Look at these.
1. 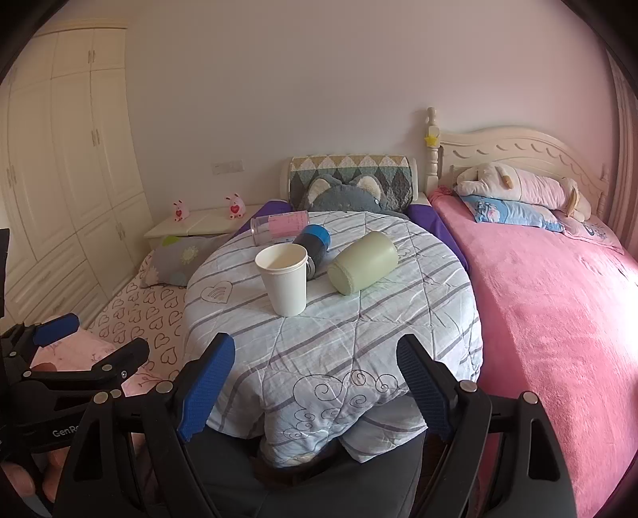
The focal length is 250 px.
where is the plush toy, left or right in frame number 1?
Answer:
right
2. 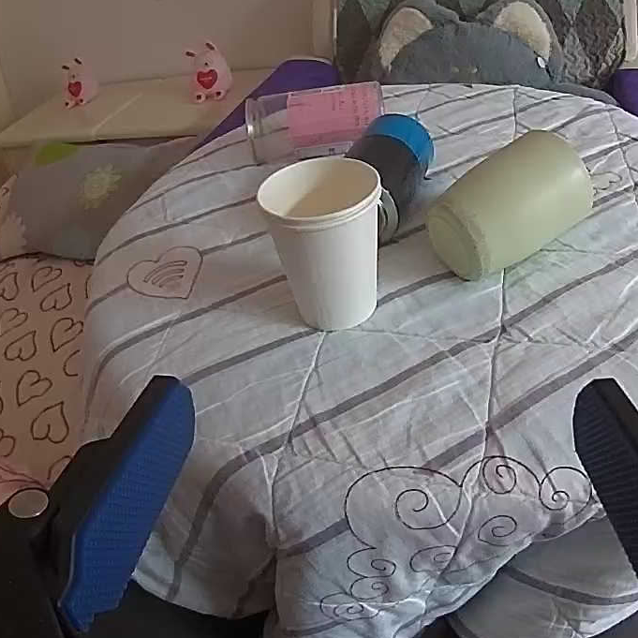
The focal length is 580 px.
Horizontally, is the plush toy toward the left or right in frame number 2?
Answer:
left
